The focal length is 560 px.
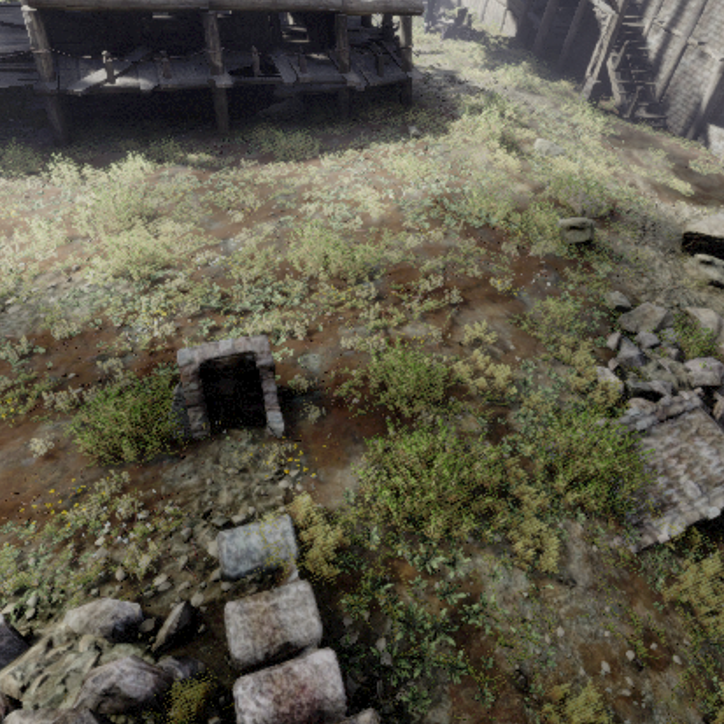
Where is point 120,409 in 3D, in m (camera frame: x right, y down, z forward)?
(-3.49, 0.66, 8.84)

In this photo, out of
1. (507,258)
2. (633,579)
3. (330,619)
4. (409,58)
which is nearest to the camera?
(330,619)

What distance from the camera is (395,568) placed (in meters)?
7.23

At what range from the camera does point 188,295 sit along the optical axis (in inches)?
466

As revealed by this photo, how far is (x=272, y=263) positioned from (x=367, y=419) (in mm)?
5417

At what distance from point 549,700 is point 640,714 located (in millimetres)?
1143

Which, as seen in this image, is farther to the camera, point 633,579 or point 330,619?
point 633,579

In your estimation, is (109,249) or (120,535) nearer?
(120,535)

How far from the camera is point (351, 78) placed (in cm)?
1883

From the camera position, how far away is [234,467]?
8401mm

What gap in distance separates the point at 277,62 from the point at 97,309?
11.9 meters

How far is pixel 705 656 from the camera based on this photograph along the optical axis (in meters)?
6.93

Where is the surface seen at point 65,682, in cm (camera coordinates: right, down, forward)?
(-275, 302, 595)

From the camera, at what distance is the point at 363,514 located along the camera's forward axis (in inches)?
304

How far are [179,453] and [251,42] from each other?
54.6 ft

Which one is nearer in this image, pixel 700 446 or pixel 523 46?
pixel 700 446

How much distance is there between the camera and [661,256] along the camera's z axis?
14705mm

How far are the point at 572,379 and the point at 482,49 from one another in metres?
23.8

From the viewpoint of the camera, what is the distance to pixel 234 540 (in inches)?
282

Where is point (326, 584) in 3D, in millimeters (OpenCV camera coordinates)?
(-371, 2636, 7005)

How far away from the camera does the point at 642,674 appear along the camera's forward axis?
660cm

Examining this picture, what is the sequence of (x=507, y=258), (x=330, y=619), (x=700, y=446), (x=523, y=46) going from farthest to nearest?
(x=523, y=46) → (x=507, y=258) → (x=700, y=446) → (x=330, y=619)

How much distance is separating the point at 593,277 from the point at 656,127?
49.0 ft
